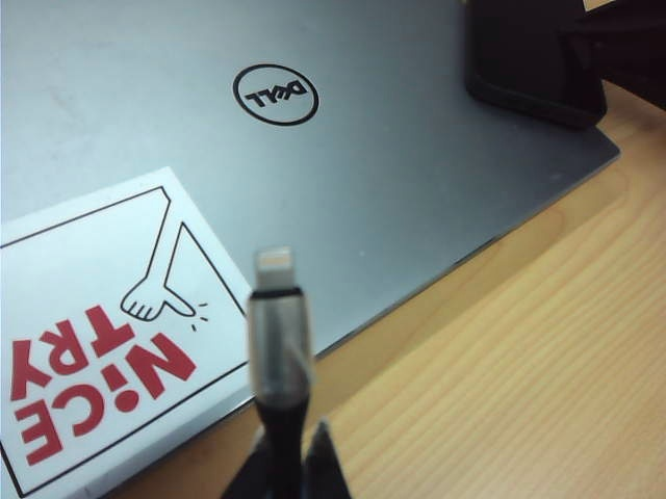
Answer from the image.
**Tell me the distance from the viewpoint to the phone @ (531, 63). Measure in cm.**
27.7 centimeters

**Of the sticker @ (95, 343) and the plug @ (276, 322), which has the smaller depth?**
The plug

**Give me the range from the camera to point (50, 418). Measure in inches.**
5.3 inches

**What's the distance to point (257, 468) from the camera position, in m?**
0.082 meters

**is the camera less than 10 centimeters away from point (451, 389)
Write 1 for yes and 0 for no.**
0

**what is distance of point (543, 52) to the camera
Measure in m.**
0.289 meters

